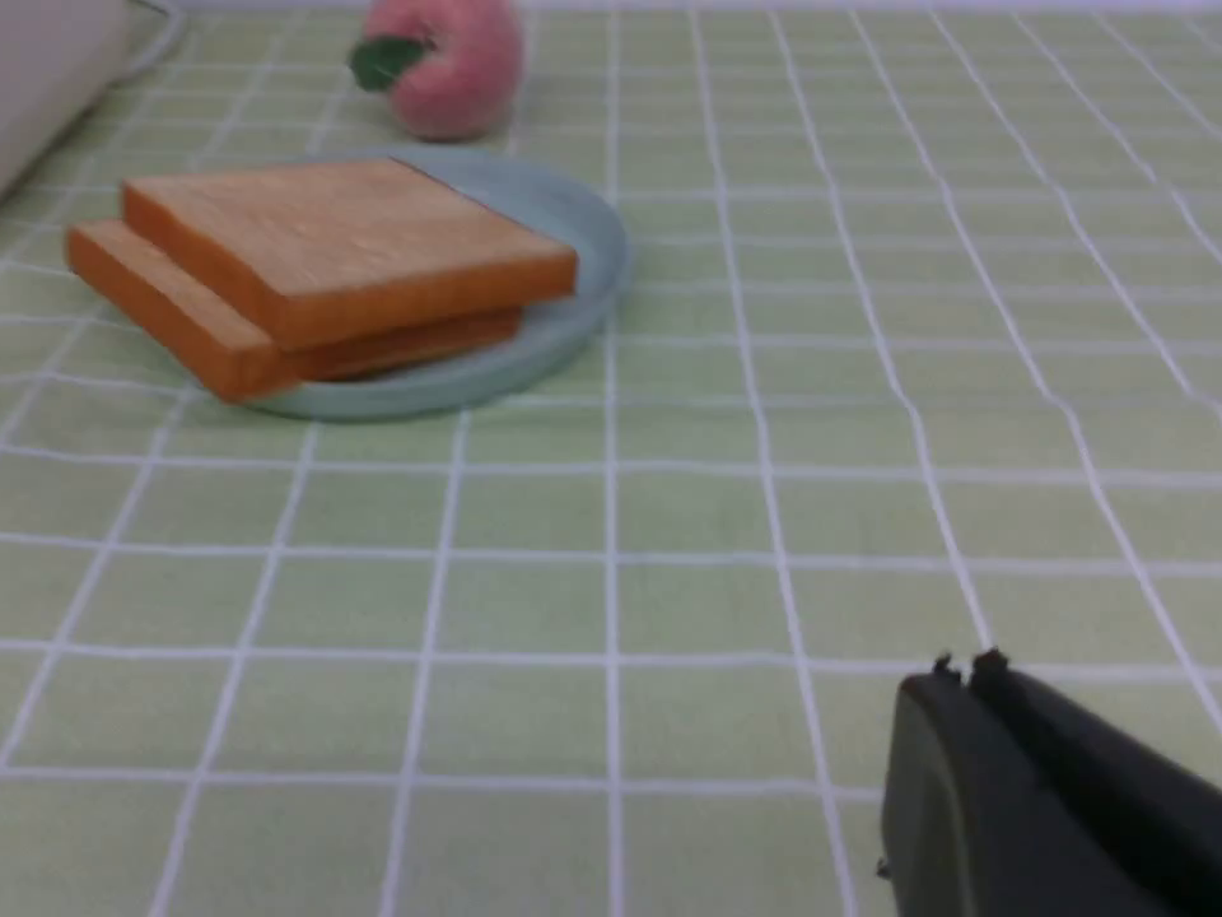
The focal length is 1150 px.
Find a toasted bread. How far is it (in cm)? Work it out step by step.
Position in the image: (350, 252)
Opposite edges: (183, 267), (546, 235)
Span in pixels = sqrt((546 - 183)**2 + (267 - 235)**2) = 364 px
True span ~ 12.4 cm
Depth = focal length * true span / span in pixels = 1150 * 12.4 / 364 = 39.2 cm
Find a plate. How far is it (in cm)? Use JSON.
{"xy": [514, 186], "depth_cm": 49.3}
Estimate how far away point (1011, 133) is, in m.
0.556
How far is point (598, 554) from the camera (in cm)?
32.7
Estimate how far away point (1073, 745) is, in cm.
9.3
